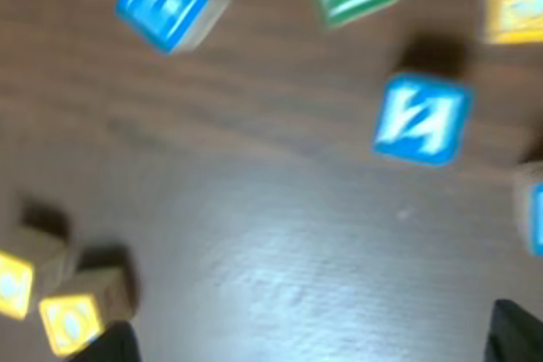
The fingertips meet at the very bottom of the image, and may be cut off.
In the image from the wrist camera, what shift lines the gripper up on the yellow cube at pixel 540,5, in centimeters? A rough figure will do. right by 9, up by 4
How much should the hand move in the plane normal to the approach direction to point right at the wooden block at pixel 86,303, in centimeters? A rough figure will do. left by 10, down by 10
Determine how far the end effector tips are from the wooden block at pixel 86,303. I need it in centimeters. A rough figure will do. 19
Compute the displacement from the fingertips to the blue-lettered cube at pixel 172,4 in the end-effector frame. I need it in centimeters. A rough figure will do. left by 5, up by 4, forward by 15
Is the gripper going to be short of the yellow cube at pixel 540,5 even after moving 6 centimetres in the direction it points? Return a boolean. True
